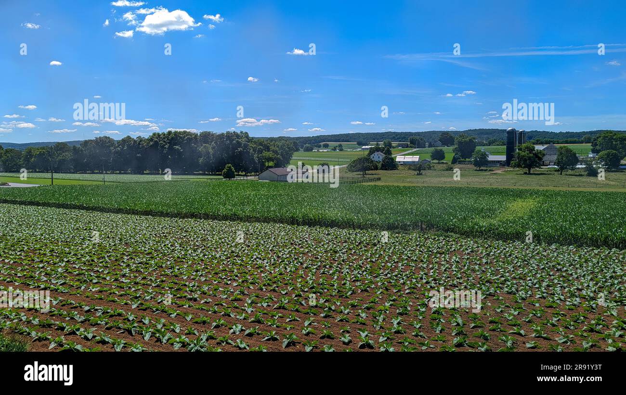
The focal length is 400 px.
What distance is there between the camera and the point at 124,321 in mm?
10641

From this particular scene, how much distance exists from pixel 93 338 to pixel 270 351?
448cm

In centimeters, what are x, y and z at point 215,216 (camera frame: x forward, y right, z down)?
(3438, -842, 162)

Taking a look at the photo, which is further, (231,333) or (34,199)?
(34,199)

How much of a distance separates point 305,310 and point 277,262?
6.39 m

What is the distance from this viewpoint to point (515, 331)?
1055 centimetres

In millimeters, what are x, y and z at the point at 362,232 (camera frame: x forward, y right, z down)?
(26719, 3346, 2360)

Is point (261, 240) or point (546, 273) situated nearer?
point (546, 273)

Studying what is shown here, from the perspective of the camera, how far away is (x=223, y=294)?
13578 millimetres

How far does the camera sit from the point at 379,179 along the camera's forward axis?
79125mm

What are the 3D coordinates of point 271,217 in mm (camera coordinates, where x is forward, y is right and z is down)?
(32250, -3336, 1639)

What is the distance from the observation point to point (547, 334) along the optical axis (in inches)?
413

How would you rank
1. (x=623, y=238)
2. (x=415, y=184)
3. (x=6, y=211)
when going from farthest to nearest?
(x=415, y=184) → (x=6, y=211) → (x=623, y=238)

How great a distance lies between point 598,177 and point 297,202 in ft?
204

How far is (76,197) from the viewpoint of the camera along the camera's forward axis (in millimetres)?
46000

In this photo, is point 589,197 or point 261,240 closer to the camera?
point 261,240

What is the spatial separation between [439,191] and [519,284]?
37503 millimetres

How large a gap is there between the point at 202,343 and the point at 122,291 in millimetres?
5849

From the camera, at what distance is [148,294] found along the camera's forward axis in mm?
13156

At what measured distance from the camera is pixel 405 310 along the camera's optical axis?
39.2 feet

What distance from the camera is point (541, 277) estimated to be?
51.6 feet

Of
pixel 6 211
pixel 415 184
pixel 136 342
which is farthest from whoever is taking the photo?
pixel 415 184

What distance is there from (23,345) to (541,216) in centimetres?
3089
